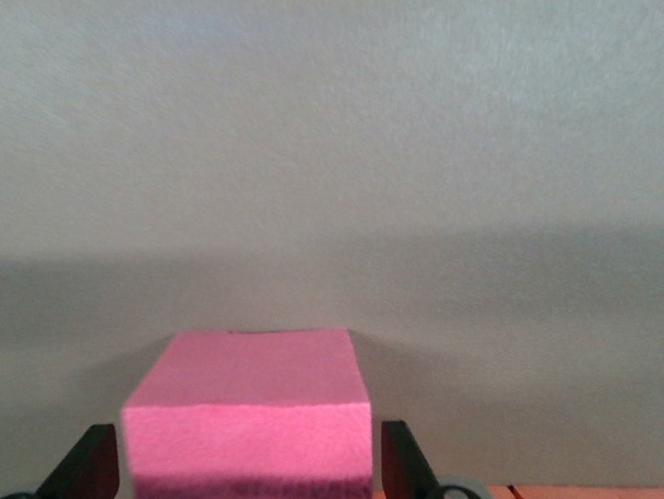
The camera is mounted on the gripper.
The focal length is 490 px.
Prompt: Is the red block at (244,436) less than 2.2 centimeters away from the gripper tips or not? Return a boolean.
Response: false

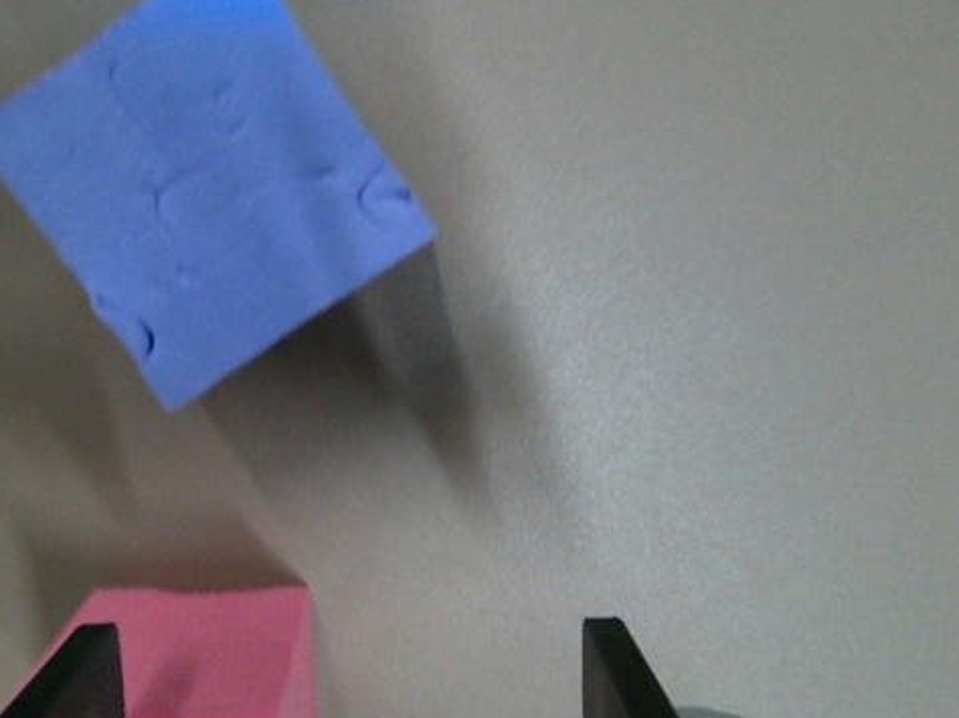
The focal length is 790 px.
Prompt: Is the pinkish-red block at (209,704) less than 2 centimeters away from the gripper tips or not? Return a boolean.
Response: false

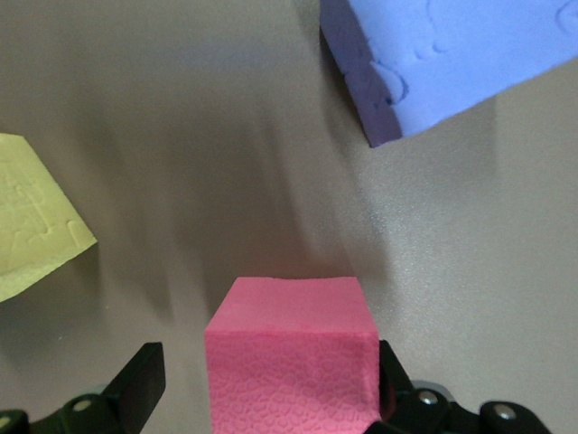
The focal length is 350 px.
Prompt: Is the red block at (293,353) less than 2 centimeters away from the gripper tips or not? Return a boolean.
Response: false

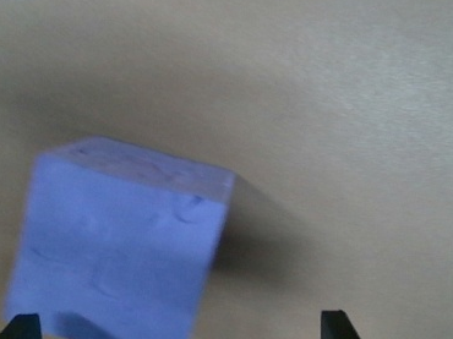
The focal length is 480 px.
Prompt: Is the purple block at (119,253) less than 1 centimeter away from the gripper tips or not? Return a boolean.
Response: false

